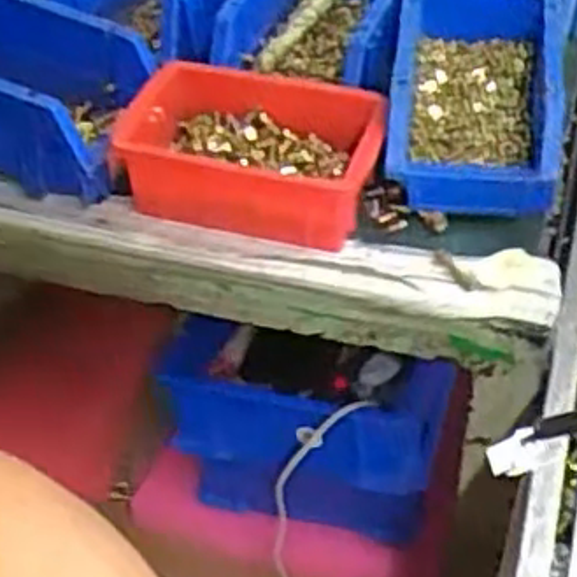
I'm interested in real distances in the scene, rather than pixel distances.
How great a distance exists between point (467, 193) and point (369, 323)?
9.7cm

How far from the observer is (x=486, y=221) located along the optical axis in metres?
0.595

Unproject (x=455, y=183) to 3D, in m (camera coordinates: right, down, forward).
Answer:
(0.097, -0.061, 0.591)

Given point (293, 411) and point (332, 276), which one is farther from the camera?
point (293, 411)

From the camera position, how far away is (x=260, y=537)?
2.744 feet

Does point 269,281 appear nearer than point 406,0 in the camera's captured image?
Yes

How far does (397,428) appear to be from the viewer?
697 millimetres

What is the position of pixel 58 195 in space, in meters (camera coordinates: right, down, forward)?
(-0.138, -0.056, 0.627)

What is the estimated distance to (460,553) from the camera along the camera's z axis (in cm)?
73.6

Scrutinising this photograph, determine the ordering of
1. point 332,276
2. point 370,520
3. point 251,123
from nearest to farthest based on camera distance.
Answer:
1. point 332,276
2. point 251,123
3. point 370,520

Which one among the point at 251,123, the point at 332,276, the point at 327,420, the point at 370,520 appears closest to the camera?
the point at 332,276

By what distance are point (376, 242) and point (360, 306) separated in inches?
1.99

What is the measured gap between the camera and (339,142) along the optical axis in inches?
24.89

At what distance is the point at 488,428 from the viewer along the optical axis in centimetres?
59.6

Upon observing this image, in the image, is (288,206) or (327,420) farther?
(327,420)

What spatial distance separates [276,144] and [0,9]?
0.630ft

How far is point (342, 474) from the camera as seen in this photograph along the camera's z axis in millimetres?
770

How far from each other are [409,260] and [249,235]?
9.5 cm

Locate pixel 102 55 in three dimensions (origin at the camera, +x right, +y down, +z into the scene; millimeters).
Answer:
(-113, -142, 640)

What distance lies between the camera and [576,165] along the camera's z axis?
66.0 centimetres

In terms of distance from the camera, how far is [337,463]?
76.2 centimetres

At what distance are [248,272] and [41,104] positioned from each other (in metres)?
0.145

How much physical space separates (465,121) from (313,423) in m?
0.241
